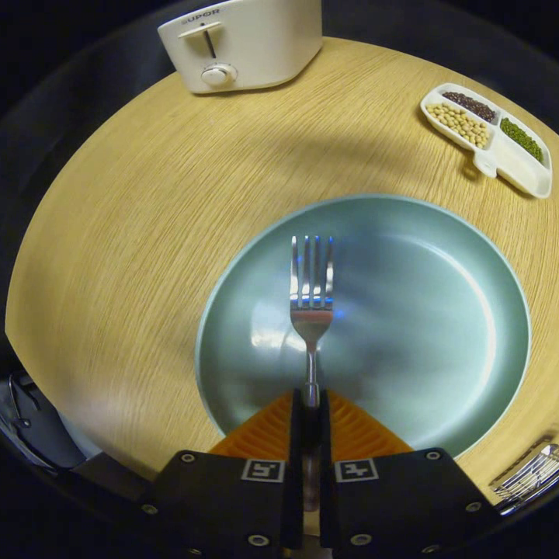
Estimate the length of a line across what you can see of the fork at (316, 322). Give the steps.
True size ≈ 2.2 cm
Opposite edges: (291, 322), (331, 322)
Size in the image = 331 - 291 = 40 px
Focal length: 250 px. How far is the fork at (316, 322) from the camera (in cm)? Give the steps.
Distance from the camera = focal length · true size / size in the image = 250 · 2.2 / 40 = 13.8 cm
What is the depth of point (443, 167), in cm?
17.3
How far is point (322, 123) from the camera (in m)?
0.177
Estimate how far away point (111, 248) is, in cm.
16.5
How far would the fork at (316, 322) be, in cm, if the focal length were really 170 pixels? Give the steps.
Distance from the camera = focal length · true size / size in the image = 170 · 2.2 / 40 = 9.4 cm
